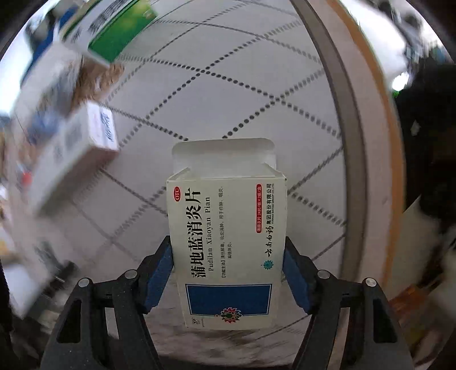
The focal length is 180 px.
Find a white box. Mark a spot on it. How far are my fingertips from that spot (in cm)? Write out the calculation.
Where the fingertips would meet: at (228, 241), depth ≈ 12.9 cm
White box: at (227, 191), depth ≈ 9.8 cm
Forward = object depth - fingertip depth = 9.8 - 12.9 = -3.1 cm
Right of the fingertips ≈ -0.1 cm
Down from the fingertips ≈ -3.7 cm
Total distance = √(forward² + right² + down²) = √((-3.1)² + (-0.1)² + (-3.7)²) = 4.8 cm
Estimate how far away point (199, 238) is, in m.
0.102
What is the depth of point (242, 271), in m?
0.102
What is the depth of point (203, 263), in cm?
10.3
